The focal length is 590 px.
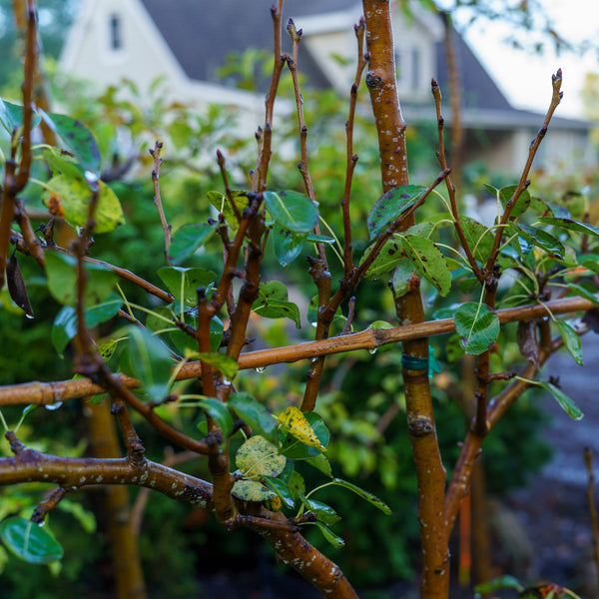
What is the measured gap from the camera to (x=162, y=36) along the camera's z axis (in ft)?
29.8

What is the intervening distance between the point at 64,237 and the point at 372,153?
1674 mm

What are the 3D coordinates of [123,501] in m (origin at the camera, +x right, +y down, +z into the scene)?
(-0.52, 0.60, 1.75)

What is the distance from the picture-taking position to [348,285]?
0.63m

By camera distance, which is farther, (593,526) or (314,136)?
(314,136)

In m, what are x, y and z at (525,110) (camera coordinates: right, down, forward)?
(4.96, -4.15, 12.85)

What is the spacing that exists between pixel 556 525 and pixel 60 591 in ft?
10.5

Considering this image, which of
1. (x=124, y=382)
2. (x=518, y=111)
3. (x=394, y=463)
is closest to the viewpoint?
(x=124, y=382)

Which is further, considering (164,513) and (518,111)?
(518,111)

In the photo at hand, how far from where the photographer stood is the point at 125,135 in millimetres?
6766

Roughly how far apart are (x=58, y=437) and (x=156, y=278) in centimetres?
81

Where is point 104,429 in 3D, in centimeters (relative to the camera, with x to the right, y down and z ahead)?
(-57, 38, 172)

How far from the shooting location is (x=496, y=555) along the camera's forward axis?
11.4 ft

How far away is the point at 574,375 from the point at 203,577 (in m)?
5.56

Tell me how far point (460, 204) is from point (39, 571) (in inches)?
84.1

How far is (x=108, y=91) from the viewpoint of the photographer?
246 centimetres

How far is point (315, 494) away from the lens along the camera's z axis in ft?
8.27

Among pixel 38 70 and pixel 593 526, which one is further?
pixel 38 70

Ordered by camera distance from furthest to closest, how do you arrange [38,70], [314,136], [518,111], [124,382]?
[518,111] → [314,136] → [38,70] → [124,382]

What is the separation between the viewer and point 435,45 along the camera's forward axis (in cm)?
1042

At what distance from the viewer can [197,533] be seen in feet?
10.1

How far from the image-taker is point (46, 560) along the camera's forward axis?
46cm

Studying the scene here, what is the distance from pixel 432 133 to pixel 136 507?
105 inches
